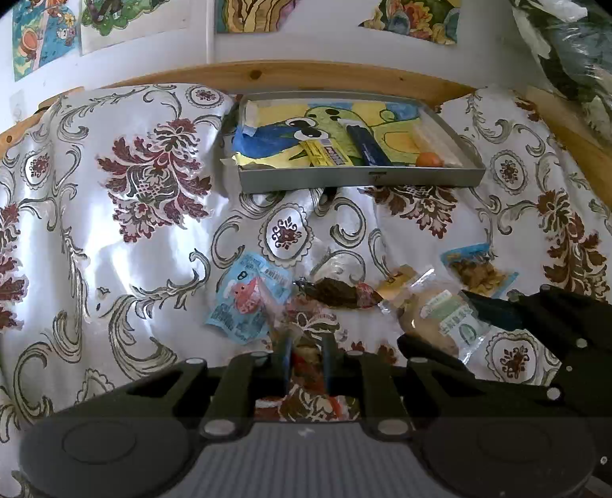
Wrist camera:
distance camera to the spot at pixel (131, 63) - 45.3 cm
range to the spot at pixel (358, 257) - 31.4 cm
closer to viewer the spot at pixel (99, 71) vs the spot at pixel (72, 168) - the spot at pixel (72, 168)
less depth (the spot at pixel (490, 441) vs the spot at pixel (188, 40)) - the spot at pixel (490, 441)
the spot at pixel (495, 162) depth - 40.2 cm
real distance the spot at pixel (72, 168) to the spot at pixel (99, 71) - 39.5 cm
